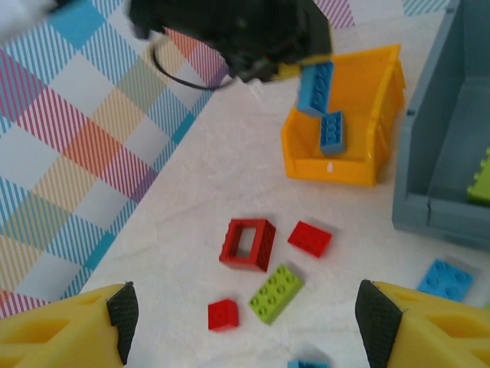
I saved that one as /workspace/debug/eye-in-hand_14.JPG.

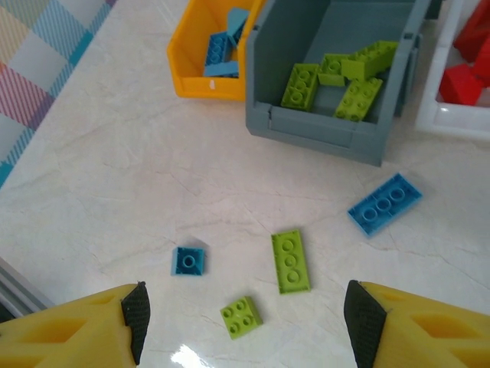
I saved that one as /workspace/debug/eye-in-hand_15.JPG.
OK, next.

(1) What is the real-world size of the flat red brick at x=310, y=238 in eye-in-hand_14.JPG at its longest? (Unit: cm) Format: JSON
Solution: {"value_cm": 4.6}
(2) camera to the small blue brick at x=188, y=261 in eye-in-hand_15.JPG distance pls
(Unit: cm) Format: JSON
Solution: {"value_cm": 35.3}
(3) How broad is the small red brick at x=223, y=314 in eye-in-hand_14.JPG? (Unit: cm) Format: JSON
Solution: {"value_cm": 3.7}
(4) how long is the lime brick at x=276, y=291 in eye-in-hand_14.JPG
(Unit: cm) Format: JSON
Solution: {"value_cm": 6.4}
